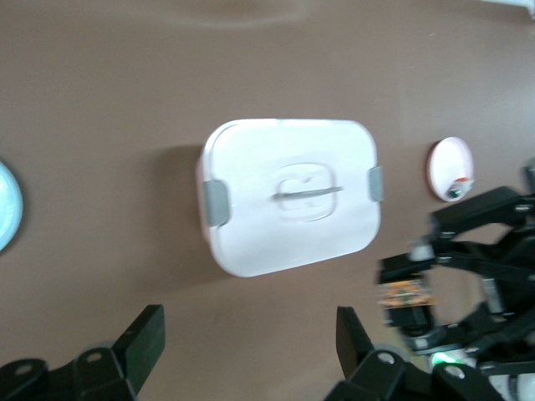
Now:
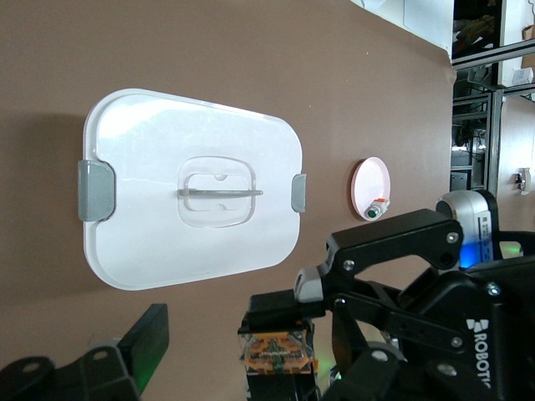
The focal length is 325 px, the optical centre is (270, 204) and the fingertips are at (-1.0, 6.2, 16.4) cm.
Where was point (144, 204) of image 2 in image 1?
[250, 208]
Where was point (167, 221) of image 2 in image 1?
[269, 220]
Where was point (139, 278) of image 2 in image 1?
[253, 266]
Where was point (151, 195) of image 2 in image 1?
[255, 201]
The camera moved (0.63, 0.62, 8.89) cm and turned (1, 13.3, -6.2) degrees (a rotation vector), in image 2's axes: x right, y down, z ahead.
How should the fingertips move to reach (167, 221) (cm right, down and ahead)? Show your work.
Same point in image 1: (269, 220)
Lens distortion: small
Without the rotation = (269, 220) rotated by (-1, -13.3, 6.2) degrees = (190, 222)
Disparity in x = 190 - 167 = 23 px
Pixels from centre = 190 - 270 = -80 px
Depth = (focal length * move right - pixels from centre * move ahead) / disparity = (325 * 0.63 - (-80) * 8.89) / 23 = (204.75 - (-711.2)) / 23 = 915.95 / 23 = 39.8 cm
Right of the camera = (x - centre x) * depth / focal length = (167 - 270) * 39.8 / 325 = -12.6 cm
Down from the camera = (y - centre y) * depth / focal length = (221 - 204) * 39.8 / 325 = 2.1 cm
From the fingertips = (right, down, depth) - fingertips = (-12.6, 2.1, 39.8) - (-1.0, 6.2, 16.4) = (-11.6, -4.1, 23.4) cm
Would closing now pinch that exact spot? no
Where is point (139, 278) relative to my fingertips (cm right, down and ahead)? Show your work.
Same point in image 1: (253, 266)
Lens distortion: small
Without the rotation = (253, 266) rotated by (-1, -13.3, 6.2) degrees = (168, 268)
Disparity in x = 168 - 139 = 29 px
Pixels from centre = 168 - 270 = -102 px
Depth = (focal length * move right - pixels from centre * move ahead) / disparity = (325 * 0.63 - (-102) * 8.89) / 29 = (204.75 - (-906.78)) / 29 = 1111.53 / 29 = 38.3 cm
Right of the camera = (x - centre x) * depth / focal length = (139 - 270) * 38.3 / 325 = -15.4 cm
Down from the camera = (y - centre y) * depth / focal length = (278 - 204) * 38.3 / 325 = 8.7 cm
From the fingertips = (right, down, depth) - fingertips = (-15.4, 8.7, 38.3) - (-1.0, 6.2, 16.4) = (-14.4, 2.5, 21.9) cm
Would closing now pinch that exact spot? no
